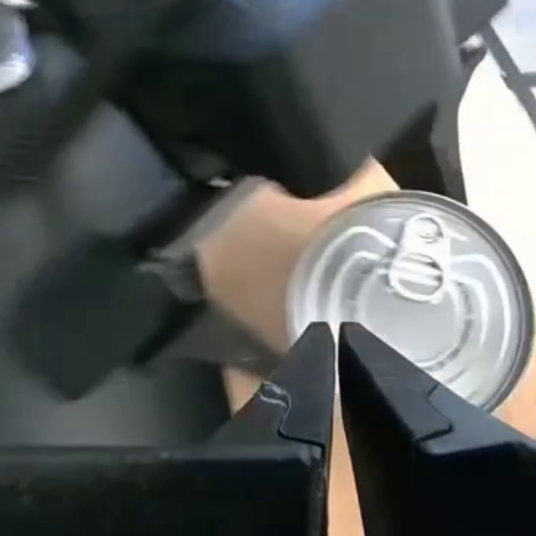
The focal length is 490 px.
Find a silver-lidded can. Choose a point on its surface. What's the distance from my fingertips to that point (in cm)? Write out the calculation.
Where the fingertips would meet: pixel (348, 351), depth ≈ 10.9 cm
Silver-lidded can: pixel (408, 270), depth ≈ 17.4 cm
Ahead = object depth − fingertip depth = 17.4 − 10.9 = 6.5 cm
Right of the fingertips ≈ 2.8 cm
Down from the fingertips ≈ -1.8 cm
Distance = √(ahead² + right² + down²) = √(6.5² + 2.8² + (-1.8)²) = 7.3 cm
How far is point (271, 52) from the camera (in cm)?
8.6
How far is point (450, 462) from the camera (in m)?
0.050
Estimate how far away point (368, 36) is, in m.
0.090
